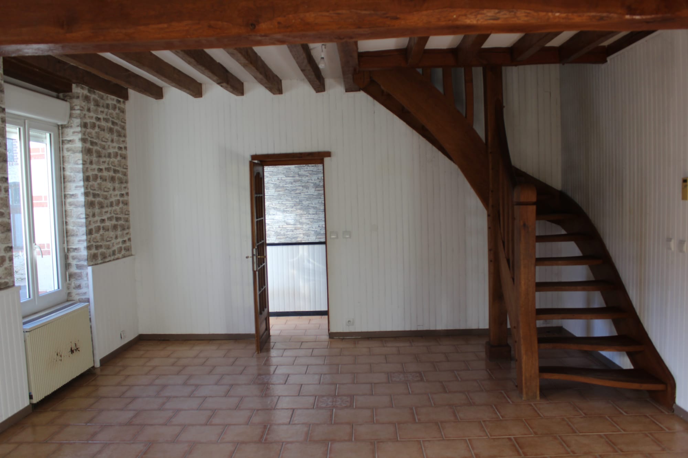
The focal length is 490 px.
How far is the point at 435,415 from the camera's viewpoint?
3961 millimetres

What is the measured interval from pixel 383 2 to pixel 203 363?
167 inches

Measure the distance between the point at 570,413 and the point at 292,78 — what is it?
4.61 m

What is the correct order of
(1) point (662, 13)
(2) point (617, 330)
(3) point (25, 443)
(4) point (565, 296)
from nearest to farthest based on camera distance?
(1) point (662, 13) < (3) point (25, 443) < (2) point (617, 330) < (4) point (565, 296)

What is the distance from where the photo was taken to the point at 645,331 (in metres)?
4.22

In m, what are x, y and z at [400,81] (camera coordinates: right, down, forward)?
(0.58, -1.50, 4.95)

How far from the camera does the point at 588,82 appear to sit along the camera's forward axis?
5102 millimetres

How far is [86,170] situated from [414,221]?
3.76 metres

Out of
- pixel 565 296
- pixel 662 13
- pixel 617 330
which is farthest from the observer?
pixel 565 296

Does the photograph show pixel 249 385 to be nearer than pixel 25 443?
No

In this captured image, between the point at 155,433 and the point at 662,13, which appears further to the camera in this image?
the point at 155,433

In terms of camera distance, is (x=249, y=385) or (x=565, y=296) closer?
(x=249, y=385)

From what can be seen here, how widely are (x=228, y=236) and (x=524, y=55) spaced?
13.0 feet

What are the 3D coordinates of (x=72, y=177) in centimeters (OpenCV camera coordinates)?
(-289, -54, 516)

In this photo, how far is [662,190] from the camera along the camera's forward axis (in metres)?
3.90

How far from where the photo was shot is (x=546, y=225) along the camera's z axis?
588 cm

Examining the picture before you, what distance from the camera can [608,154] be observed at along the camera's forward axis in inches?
185

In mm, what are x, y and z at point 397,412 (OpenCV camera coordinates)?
(445, 1524, 4043)

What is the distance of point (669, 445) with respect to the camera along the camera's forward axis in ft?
11.1

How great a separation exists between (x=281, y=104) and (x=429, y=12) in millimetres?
3574

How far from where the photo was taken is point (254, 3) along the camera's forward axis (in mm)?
2752

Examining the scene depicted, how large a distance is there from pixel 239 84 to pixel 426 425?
169 inches

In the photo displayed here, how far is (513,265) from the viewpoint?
4.46 metres
